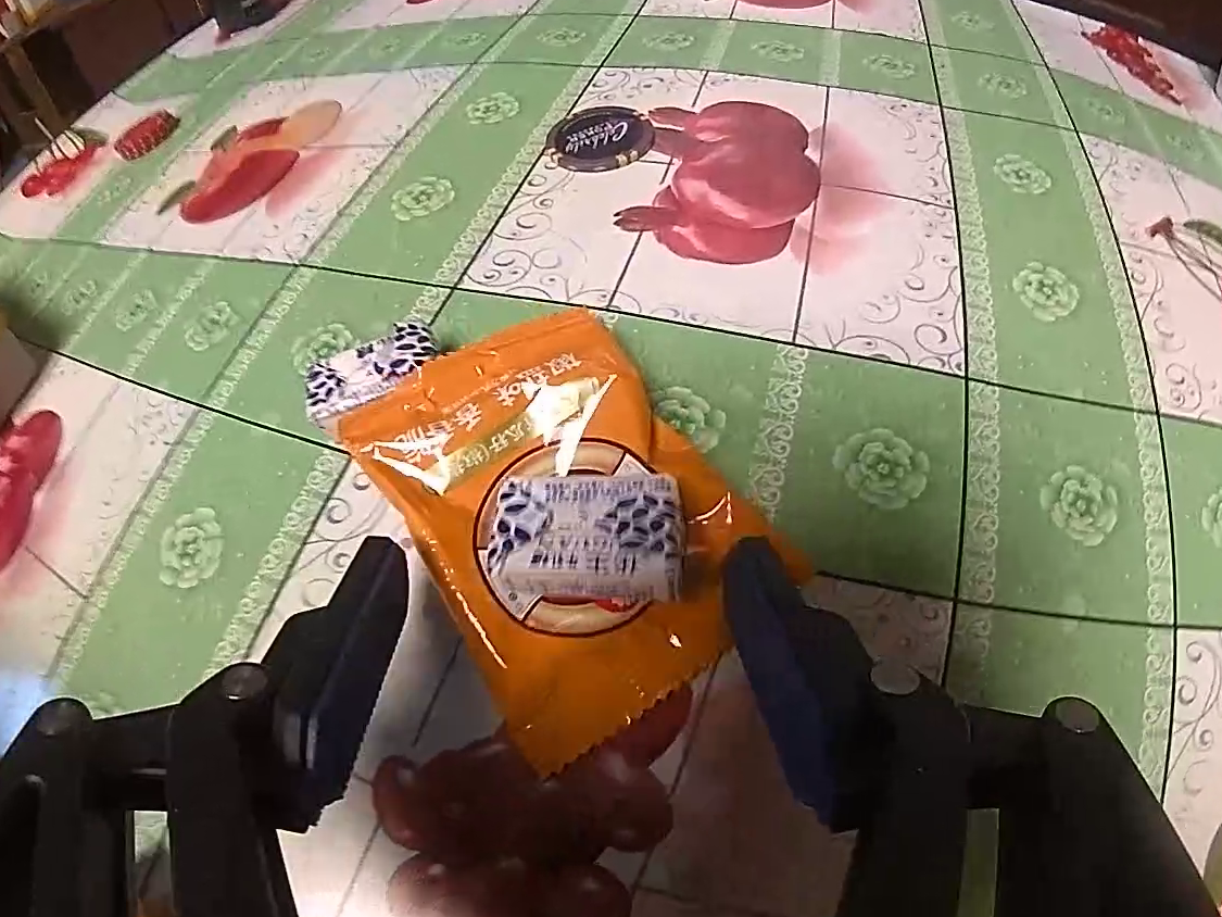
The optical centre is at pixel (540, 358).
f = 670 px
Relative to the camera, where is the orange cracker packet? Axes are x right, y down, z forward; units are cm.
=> [-0.3, 0.4, 13.8]
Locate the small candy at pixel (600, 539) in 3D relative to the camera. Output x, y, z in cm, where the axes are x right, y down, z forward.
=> [0.7, 2.9, 11.7]
